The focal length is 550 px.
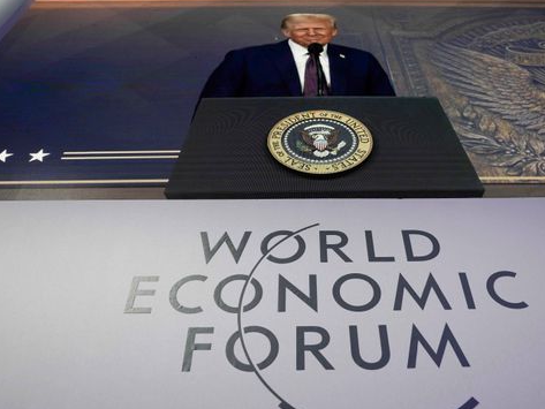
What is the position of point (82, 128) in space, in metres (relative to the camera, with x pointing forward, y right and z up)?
(3.01, -1.02, 0.41)

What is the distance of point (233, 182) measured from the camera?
90.1 inches

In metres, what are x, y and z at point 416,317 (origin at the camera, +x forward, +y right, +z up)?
(1.96, 0.52, -0.41)

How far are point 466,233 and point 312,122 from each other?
827 mm

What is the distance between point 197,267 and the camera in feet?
7.08

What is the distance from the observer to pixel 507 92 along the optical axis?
3.18m

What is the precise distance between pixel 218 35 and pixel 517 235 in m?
2.43

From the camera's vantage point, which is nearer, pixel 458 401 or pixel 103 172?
pixel 458 401

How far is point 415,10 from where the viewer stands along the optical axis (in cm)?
400

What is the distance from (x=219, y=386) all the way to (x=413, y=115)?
1547 millimetres

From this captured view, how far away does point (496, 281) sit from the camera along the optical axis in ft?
6.77

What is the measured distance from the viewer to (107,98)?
3.24 metres

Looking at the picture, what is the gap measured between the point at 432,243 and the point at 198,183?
999 mm

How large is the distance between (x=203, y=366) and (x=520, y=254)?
1.32m

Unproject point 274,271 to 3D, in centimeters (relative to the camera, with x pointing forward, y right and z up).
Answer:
(212, 1, -26)

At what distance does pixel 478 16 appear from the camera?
156 inches

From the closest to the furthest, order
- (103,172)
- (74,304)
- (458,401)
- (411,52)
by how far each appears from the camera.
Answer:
(458,401) < (74,304) < (103,172) < (411,52)

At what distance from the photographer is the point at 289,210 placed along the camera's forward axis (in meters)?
2.35

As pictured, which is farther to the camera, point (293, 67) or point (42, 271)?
point (293, 67)

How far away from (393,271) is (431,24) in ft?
7.87

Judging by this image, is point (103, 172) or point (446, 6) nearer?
point (103, 172)

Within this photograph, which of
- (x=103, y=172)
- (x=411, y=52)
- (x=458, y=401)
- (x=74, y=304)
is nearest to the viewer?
(x=458, y=401)

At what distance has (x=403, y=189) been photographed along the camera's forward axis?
223cm
